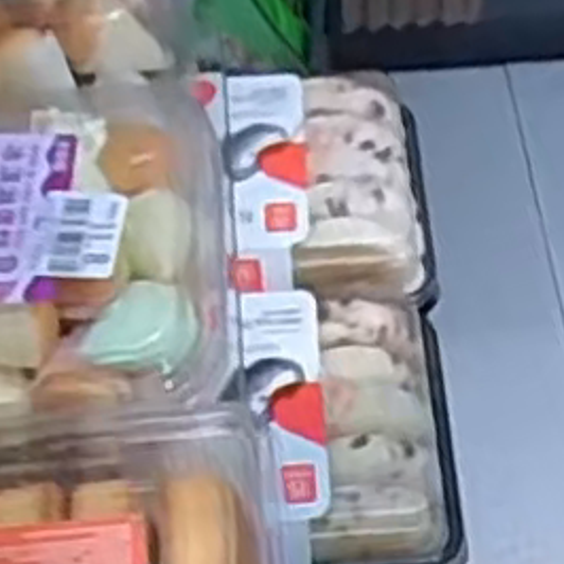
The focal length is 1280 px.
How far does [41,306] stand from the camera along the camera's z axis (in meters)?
0.433

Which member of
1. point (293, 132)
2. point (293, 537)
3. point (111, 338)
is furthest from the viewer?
point (293, 132)

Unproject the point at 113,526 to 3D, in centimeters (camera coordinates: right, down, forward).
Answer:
(-5.2, 7.5, 38.8)

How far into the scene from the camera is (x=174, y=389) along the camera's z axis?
1.437 ft

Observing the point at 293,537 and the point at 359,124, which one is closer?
the point at 293,537

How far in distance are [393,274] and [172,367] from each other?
251 mm

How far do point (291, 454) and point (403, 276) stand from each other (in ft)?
0.460

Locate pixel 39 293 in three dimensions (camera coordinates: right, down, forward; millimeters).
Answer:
(-82, 4, 432)

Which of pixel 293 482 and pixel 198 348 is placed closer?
pixel 198 348

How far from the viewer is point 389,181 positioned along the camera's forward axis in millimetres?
688

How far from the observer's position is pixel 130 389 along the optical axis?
1.438 feet

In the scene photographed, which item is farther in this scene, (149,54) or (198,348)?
(149,54)

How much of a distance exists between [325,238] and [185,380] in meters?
0.228

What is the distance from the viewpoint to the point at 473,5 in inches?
64.71

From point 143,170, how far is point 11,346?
0.299 feet

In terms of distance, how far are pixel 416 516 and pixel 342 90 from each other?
26.2 cm

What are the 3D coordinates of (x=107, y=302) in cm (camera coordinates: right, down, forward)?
(-6.0, 0.7, 44.4)

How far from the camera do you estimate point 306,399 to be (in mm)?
593

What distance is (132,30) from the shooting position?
543 mm

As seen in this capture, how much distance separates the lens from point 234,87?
0.700m

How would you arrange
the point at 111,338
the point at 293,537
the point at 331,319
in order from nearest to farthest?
1. the point at 111,338
2. the point at 293,537
3. the point at 331,319

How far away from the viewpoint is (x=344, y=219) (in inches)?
26.03

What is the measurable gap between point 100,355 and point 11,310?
0.034 m
